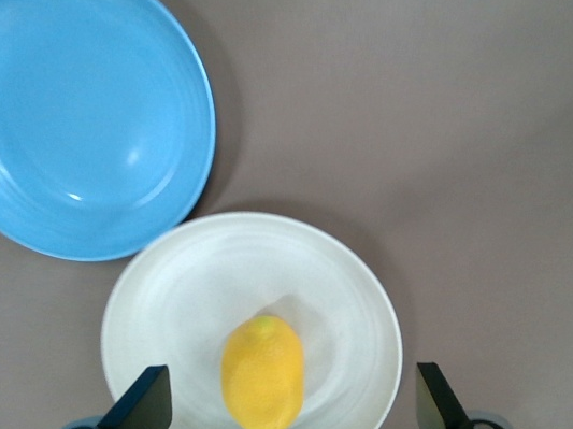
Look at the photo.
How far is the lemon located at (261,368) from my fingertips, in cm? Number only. 12.0
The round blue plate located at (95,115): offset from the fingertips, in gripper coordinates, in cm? left 15.1 / up 11.9 / forward 15.0
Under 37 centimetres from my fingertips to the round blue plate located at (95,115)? yes
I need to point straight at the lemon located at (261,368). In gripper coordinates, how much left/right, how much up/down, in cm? left 2.7 / down 5.0
